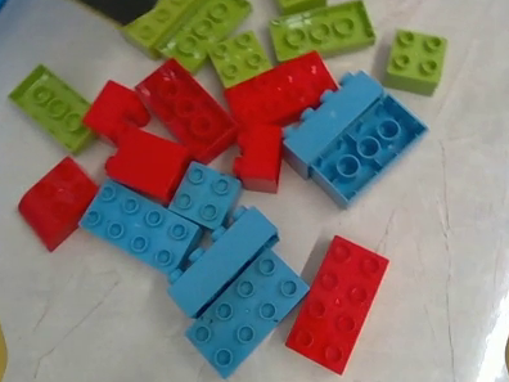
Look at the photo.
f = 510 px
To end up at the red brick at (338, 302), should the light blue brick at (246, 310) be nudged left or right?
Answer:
right
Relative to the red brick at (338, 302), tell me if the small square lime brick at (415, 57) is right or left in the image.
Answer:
right
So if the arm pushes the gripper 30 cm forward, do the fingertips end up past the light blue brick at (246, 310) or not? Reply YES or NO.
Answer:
YES.
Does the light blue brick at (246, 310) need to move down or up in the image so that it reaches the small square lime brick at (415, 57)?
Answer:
up
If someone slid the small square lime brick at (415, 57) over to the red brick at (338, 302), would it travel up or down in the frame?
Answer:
down
